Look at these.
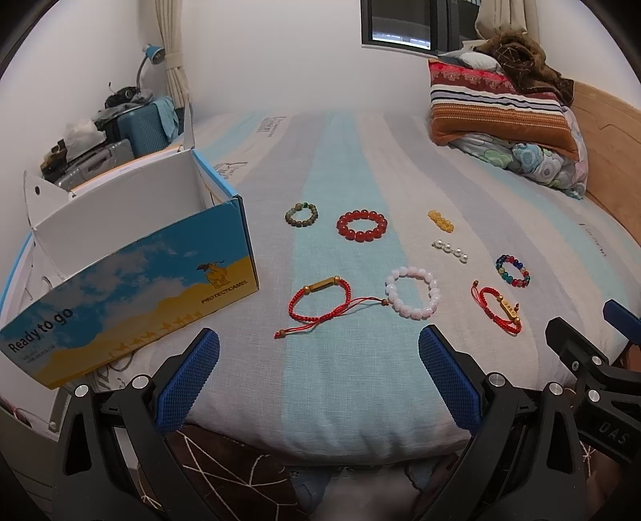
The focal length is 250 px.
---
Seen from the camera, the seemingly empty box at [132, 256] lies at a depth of 156 mm.
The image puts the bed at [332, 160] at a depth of 610 mm.
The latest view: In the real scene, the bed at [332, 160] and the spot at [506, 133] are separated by 718 mm, point to point.
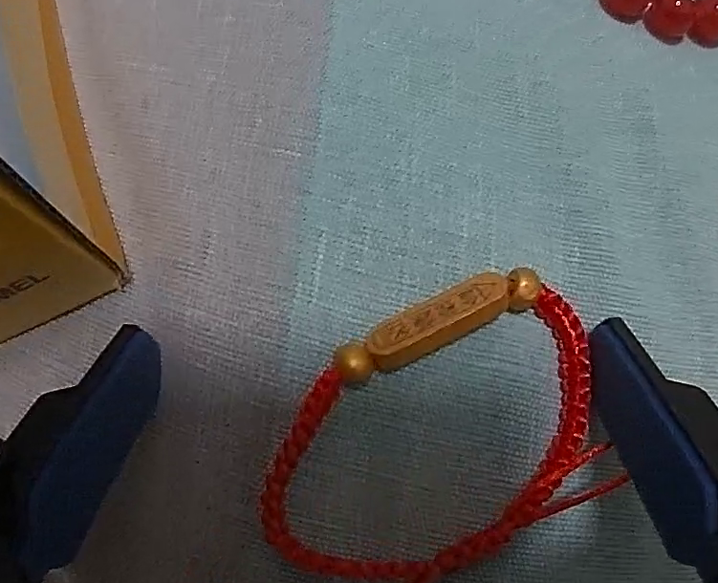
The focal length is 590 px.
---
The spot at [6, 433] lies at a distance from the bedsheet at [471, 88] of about 134 mm.
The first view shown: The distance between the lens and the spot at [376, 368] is 201 mm.
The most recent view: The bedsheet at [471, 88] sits 129 mm from the camera.
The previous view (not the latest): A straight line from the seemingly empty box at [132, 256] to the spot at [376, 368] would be 227 mm long.
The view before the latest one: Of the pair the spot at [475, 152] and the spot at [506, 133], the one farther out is the spot at [475, 152].
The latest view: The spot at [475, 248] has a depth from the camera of 120 mm.
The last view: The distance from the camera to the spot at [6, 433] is 113 mm.
